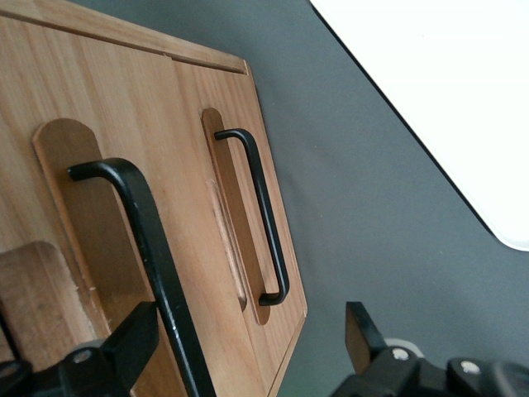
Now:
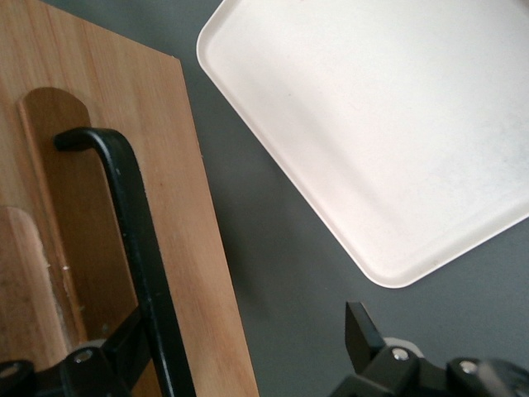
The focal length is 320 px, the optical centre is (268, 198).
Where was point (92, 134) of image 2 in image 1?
moved
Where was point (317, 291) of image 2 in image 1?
[431, 255]
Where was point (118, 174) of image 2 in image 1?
moved
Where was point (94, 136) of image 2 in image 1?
moved
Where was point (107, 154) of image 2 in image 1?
moved
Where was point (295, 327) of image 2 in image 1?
[399, 292]
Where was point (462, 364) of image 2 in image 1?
on the gripper
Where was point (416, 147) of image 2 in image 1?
out of view
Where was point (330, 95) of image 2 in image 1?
[478, 36]
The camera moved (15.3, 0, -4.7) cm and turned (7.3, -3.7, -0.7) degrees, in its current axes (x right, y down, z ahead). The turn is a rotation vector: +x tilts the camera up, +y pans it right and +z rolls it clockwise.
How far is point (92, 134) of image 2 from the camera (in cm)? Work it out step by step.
Same point in image 1: it moved, so can't triangulate
Depth by eye ≈ 12.7 cm
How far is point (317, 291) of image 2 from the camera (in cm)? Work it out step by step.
Same point in image 1: (431, 255)
Lens distortion: small
With the camera's turn undone = (431, 255) rotated by (-7.3, 3.7, 0.7) degrees = (463, 304)
Shift in x = 463 - 317 = 146 px
Pixels from centre = 463 - 268 = 195 px
Depth = (focal length * move right - pixels from centre * move ahead) / shift = (320 * 15.3 - 195 * (-4.7)) / 146 = (4896 - (-916.5)) / 146 = 5812.5 / 146 = 39.8 cm
